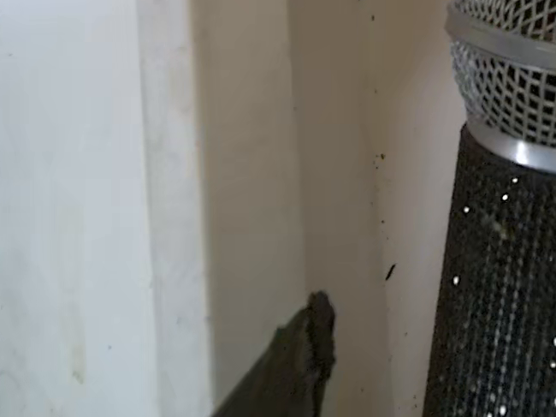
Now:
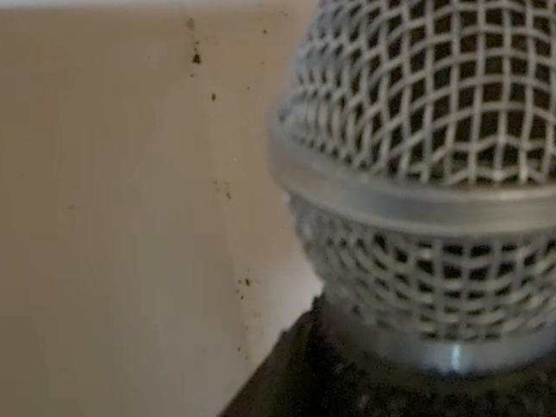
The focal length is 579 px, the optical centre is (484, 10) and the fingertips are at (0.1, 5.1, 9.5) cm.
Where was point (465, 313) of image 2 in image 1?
[554, 125]
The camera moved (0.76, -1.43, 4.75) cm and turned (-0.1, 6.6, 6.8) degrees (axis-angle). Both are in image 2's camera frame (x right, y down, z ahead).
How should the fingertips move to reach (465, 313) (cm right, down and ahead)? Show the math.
Same point in image 1: (554, 125)
Lens distortion: small
Without the rotation = (554, 125) rotated by (0.1, -6.6, -6.8) degrees = (500, 118)
Shift in y = 118 − 313 = -195 px
Pixels from centre = 118 − 10 = 108 px
Depth = (focal length × move down − pixels from centre × move ahead) / shift = (579 × (-1.43) − 108 × 4.75) / (-195) = (-827.97 − 513) / (-195) = -1340.97 / (-195) = 6.9 cm
Right of the camera ≈ -0.2 cm
Down from the camera ≈ 3.4 cm
From the fingertips = (right, down, depth) − fingertips = (-0.2, 3.4, 6.9) − (0.1, 5.1, 9.5) = (-0.3, -1.7, -2.6) cm
Would closing now pinch that exact spot? no
